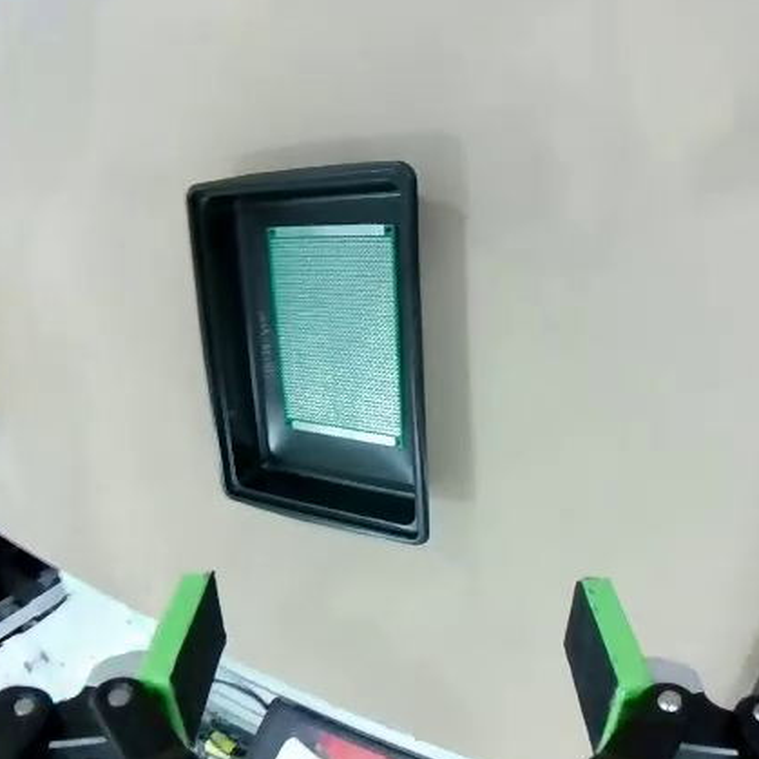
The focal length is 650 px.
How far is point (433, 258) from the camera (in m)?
0.308
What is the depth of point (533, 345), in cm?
29.7
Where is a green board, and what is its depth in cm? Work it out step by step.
Position in the image: (332, 270)
Edges: (330, 225), (339, 435)
Apparent size = √((339 - 330)² + (435 - 225)²) = 210 px
Physical size ≈ 11.8 cm
Distance from the camera = focal length × physical size / apparent size = 650 × 11.8 / 210 = 36.5 cm
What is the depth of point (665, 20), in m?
0.218
